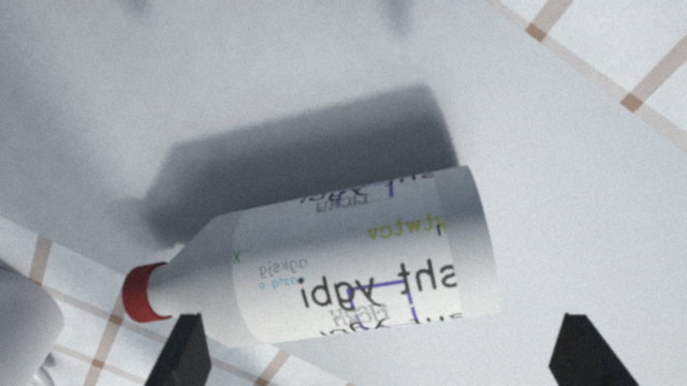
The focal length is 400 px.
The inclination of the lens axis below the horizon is 60 deg.
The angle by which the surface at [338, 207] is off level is 80 deg.
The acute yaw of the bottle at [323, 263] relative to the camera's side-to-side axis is 15 deg.
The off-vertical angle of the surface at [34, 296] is 8 deg.
